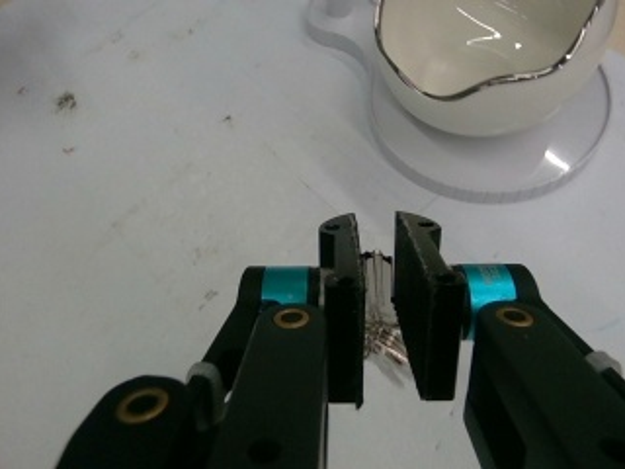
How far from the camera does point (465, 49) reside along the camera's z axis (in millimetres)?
307

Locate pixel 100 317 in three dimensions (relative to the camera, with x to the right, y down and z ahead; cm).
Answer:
(-14.3, 5.6, 29.3)

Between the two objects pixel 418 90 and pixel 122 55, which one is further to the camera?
pixel 122 55

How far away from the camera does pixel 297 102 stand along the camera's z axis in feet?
1.115

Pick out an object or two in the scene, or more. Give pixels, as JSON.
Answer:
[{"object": "keys", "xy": [381, 315]}]

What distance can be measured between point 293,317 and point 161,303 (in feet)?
0.791

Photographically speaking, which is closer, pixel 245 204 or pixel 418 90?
pixel 418 90

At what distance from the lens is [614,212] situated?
263mm

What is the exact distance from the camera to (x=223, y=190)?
0.318 meters

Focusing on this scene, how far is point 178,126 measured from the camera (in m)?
0.350

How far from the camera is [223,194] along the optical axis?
0.316m

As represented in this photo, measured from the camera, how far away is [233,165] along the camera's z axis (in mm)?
326

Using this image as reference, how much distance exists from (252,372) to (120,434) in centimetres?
1.7

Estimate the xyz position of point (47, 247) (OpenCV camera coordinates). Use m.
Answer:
(-0.197, 0.010, 0.323)

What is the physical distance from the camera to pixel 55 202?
339mm

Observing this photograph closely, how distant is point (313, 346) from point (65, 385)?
27.8cm

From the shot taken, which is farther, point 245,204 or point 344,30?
point 344,30

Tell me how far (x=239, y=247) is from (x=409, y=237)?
21.3cm
